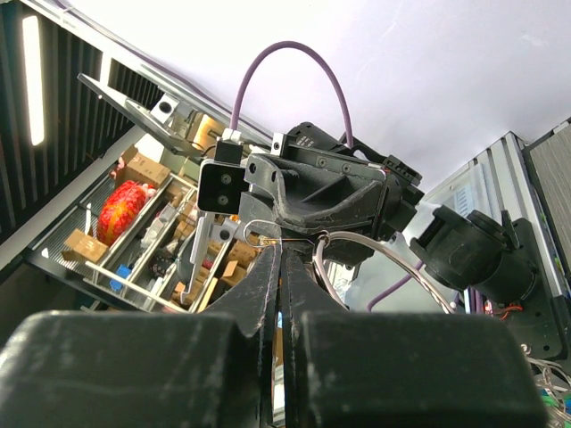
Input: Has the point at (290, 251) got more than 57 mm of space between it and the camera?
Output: yes
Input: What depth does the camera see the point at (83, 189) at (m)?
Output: 3.728
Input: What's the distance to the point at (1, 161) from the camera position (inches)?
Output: 107.1
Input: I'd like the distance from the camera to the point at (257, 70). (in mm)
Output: 657
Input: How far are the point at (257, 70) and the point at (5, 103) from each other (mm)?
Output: 2706
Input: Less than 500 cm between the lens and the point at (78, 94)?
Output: yes
